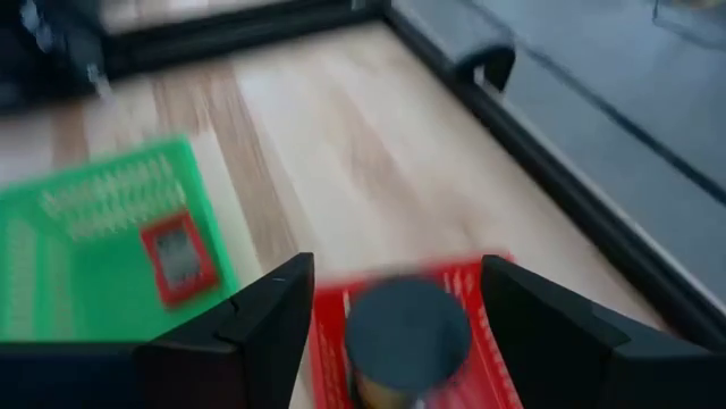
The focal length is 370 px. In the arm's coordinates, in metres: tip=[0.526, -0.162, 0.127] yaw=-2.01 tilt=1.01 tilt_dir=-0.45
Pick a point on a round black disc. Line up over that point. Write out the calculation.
Round black disc: pixel (405, 330)
Where the gripper would land: (390, 312)
Offset right in the image ≈ 0.005 m
Offset up in the image ≈ -0.006 m
Image right, in the arm's axes = (cos(yaw), sin(yaw)) = (cos(-2.01), sin(-2.01)) = (-0.425, -0.905)
Image up, in the arm's axes = (-sin(yaw), cos(yaw)) = (0.905, -0.425)
Move = offset right * image right + offset up * image up = 0.005 * (-0.425, -0.905) + (-0.006) * (0.905, -0.425) = (-0.008, -0.002) m
New position = tip + move = (0.526, -0.162) + (-0.008, -0.002) = (0.518, -0.164) m
Length of the move = sqrt((-0.008)^2 + (-0.002)^2) = 0.008 m
Lined up before moving (within 0.02 m)? 0.008 < 0.02, so yes
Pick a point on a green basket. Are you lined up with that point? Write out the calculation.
Green basket: pixel (92, 245)
Where the gripper would land: (390, 312)
Offset right in the image ≈ -0.201 m
Offset up in the image ≈ 0.084 m
Image right, in the arm's axes = (cos(yaw), sin(yaw)) = (cos(-2.01), sin(-2.01)) = (-0.425, -0.905)
Image up, in the arm's axes = (-sin(yaw), cos(yaw)) = (0.905, -0.425)
Move = offset right * image right + offset up * image up = -0.201 * (-0.425, -0.905) + 0.084 * (0.905, -0.425) = (0.161, 0.146) m
New position = tip + move = (0.526, -0.162) + (0.161, 0.146) = (0.687, -0.016) m
Length of the move = sqrt(0.161^2 + 0.146^2) = 0.217 m
Lined up (within 0.02 m)? 0.217 >= 0.02, so no
